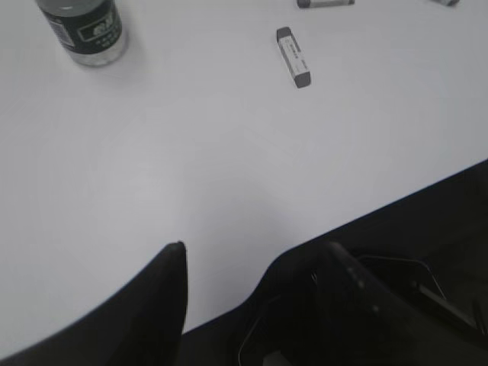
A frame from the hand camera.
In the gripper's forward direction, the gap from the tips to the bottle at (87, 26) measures 231 mm.
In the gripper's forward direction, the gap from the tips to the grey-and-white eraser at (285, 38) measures 308 mm.
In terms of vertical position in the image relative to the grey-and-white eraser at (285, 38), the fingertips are further down.
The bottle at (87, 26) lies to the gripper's left.
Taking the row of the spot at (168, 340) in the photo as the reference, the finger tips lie above it.
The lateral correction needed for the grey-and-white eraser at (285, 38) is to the right.
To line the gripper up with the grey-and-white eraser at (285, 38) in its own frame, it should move 37 mm to the right and 62 mm up.
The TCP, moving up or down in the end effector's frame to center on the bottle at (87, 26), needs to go 74 mm up.
